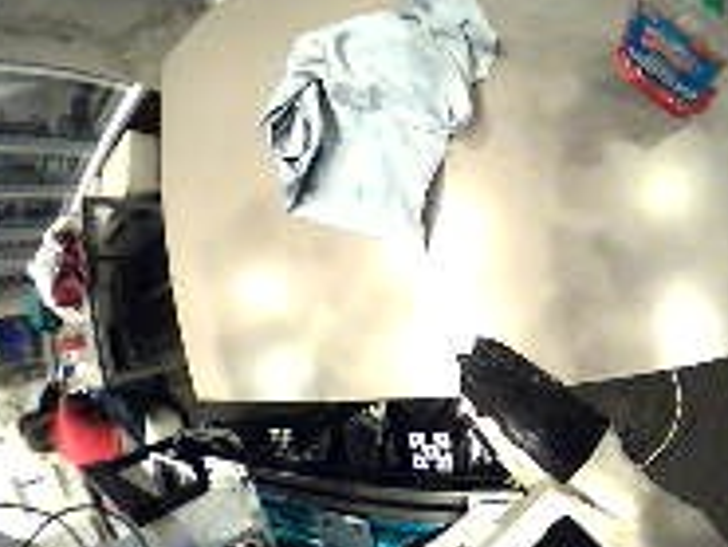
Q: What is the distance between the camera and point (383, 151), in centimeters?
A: The camera is separated from point (383, 151) by 34.8 cm.
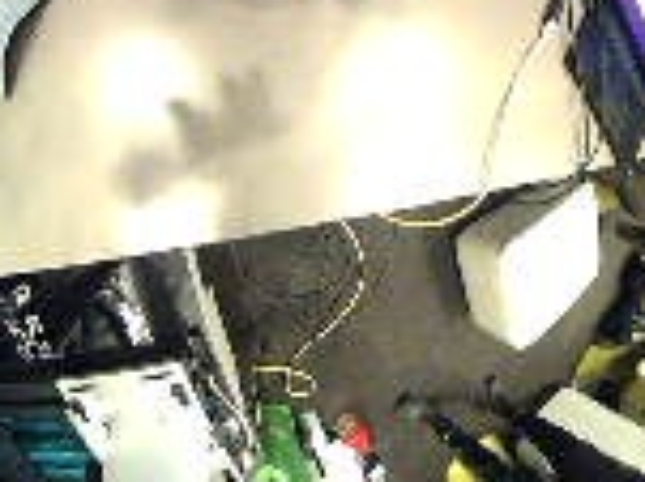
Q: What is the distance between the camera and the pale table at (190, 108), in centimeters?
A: The camera is separated from the pale table at (190, 108) by 28.0 cm.
